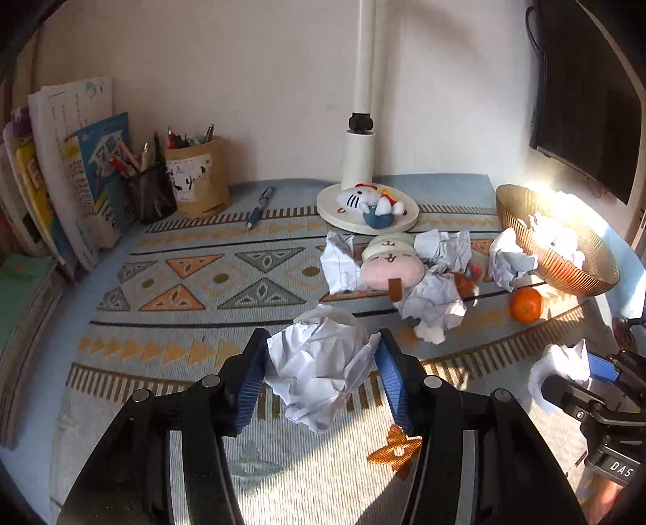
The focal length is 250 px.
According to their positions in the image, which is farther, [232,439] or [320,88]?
[320,88]

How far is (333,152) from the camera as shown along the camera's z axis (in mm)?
411

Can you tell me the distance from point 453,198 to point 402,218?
7.44 inches

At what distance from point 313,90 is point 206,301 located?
35.9 centimetres

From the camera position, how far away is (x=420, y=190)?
434 mm

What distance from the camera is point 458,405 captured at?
60 mm

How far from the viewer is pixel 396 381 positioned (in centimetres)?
8.1

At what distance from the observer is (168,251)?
0.983ft

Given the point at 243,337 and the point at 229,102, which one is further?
the point at 229,102

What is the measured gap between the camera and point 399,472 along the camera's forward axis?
11.8cm

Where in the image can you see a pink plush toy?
[389,268]

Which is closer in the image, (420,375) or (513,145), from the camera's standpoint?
(420,375)

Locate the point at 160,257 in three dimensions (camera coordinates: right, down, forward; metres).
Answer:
(-0.218, -0.017, 0.290)

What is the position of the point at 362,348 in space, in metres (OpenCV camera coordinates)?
(0.017, 0.032, 0.096)

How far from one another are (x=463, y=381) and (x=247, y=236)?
11.86 inches

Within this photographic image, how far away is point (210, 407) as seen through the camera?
62mm

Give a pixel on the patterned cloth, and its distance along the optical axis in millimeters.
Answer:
(194, 275), 265 millimeters

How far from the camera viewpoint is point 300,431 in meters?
0.145

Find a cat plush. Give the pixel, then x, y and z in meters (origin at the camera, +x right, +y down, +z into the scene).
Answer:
(363,199), at (0.054, -0.087, 0.297)

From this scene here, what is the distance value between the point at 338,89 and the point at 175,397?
0.444 m
